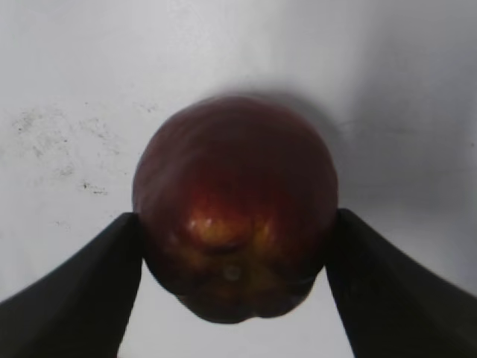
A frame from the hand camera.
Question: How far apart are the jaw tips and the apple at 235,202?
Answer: I estimate 3.0 cm.

